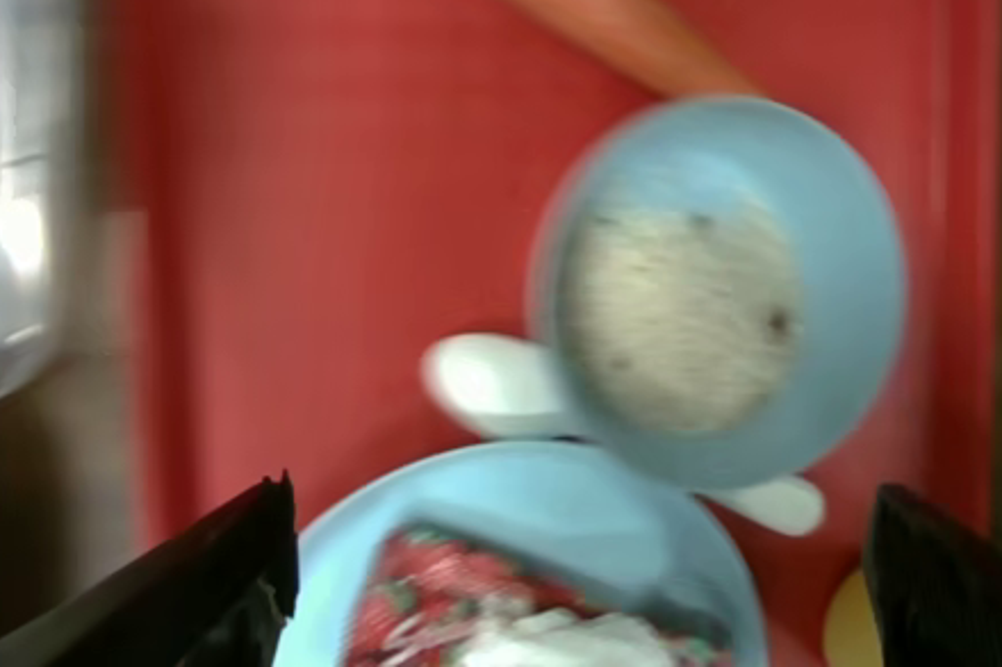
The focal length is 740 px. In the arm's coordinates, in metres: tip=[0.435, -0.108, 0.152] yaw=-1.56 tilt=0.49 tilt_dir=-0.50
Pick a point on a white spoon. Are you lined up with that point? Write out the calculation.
White spoon: at (486, 369)
Spot straight below the gripper: (467, 345)
Offset right in the image ~ 0.006 m
Offset up in the image ~ -0.008 m
Image right, in the arm's axes = (cos(yaw), sin(yaw)) = (cos(-1.56), sin(-1.56)) = (0.011, -1.000)
Image up, in the arm's axes = (-sin(yaw), cos(yaw)) = (1.000, 0.011)
Move = offset right * image right + offset up * image up = 0.006 * (0.011, -1.000) + (-0.008) * (1.000, 0.011) = (-0.008, -0.006) m
Target = tip + move = (0.435, -0.108) + (-0.008, -0.006) = (0.427, -0.114) m
Distance to move = sqrt((-0.008)**2 + (-0.006)**2) = 0.010 m
Lined up (within 0.02 m)? 0.010 < 0.02, so yes
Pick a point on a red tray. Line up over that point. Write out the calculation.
Red tray: at (360, 117)
Spot straight below the gripper: (467, 345)
Offset right in the image ~ -0.034 m
Offset up in the image ~ 0.074 m
Image right, in the arm's axes = (cos(yaw), sin(yaw)) = (cos(-1.56), sin(-1.56)) = (0.011, -1.000)
Image up, in the arm's axes = (-sin(yaw), cos(yaw)) = (1.000, 0.011)
Move = offset right * image right + offset up * image up = -0.034 * (0.011, -1.000) + 0.074 * (1.000, 0.011) = (0.074, 0.035) m
Target = tip + move = (0.435, -0.108) + (0.074, 0.035) = (0.509, -0.073) m
Distance to move = sqrt(0.074**2 + 0.035**2) = 0.082 m
Lined up already (within 0.02 m)? 0.082 >= 0.02, so no
